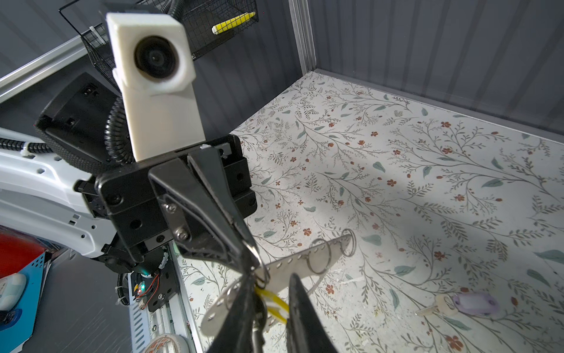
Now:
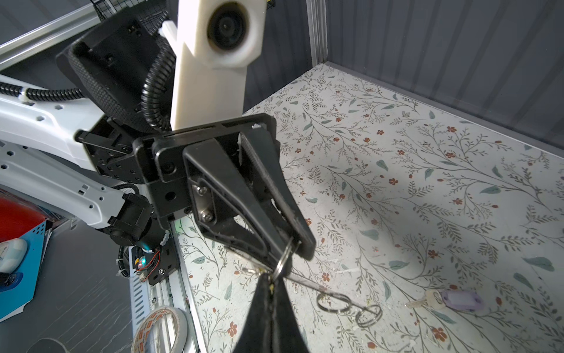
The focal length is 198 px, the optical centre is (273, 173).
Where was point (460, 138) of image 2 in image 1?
[455, 133]
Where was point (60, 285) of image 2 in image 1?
[59, 319]
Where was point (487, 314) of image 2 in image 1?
[503, 317]
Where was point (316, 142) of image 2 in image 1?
[311, 149]
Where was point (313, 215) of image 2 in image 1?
[313, 225]
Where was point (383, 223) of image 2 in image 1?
[384, 227]
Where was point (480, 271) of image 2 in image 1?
[491, 270]
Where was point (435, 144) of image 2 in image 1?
[431, 141]
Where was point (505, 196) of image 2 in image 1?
[508, 188]
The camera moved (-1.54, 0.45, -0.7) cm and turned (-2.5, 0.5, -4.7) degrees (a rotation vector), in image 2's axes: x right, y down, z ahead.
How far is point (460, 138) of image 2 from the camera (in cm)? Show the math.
Same point in image 1: (455, 133)
Lens distortion: small
Corrected for the turn = (455, 133) rotated by (2.5, -0.5, 4.7) degrees = (456, 139)
Parallax in x = 456 - 460 = -4 px, too small to triangulate
Depth ≈ 43.7 cm
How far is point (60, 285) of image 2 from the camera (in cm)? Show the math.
Same point in image 1: (59, 319)
Lens distortion: small, but non-square pixels can throw off triangulation
Depth ≈ 49.8 cm
